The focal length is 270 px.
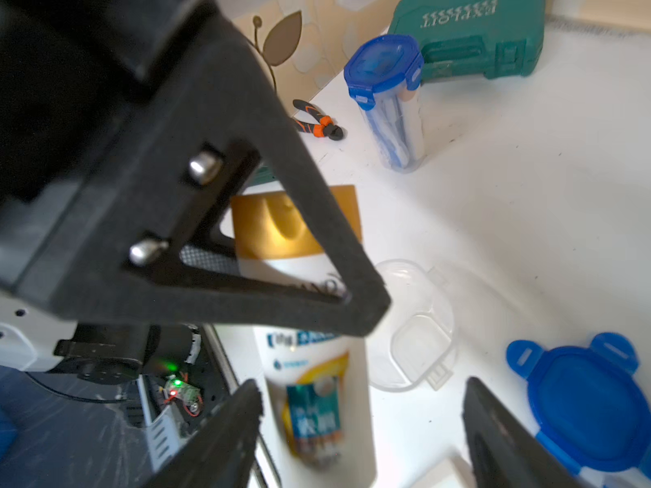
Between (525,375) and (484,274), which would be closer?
(525,375)

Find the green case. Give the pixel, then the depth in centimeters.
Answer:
[467,37], 38.8 centimeters

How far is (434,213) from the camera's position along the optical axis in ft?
1.136

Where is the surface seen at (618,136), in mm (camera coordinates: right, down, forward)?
(355, -121, 287)

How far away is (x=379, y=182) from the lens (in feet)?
1.328

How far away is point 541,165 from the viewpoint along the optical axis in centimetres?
31.2

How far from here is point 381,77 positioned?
285 millimetres

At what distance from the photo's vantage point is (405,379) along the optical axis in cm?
28.1

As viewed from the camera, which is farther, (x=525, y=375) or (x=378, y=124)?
(x=378, y=124)

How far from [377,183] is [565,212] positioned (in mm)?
234

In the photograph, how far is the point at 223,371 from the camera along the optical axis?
375 mm

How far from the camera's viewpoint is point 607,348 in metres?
0.216

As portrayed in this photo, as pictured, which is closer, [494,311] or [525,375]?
[525,375]

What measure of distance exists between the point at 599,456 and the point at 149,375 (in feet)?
1.536

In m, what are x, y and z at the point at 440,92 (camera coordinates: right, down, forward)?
(0.192, -0.235, 0.431)

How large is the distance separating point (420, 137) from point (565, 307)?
0.812 ft

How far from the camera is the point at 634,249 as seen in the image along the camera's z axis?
23.8 cm

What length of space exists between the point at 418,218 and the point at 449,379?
181mm
